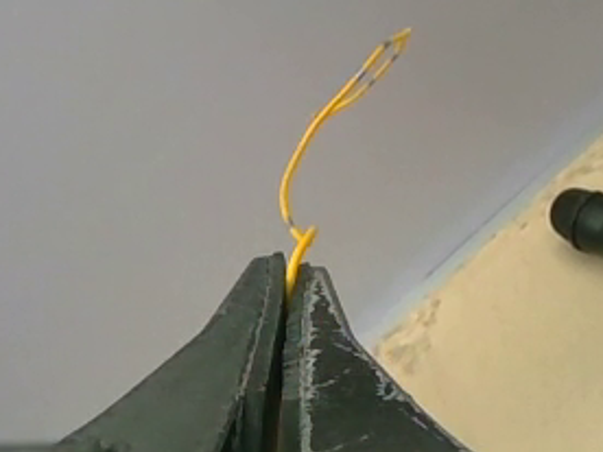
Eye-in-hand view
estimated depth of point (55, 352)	67.9 cm
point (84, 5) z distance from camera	58.9 cm
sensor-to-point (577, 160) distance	74.9 cm
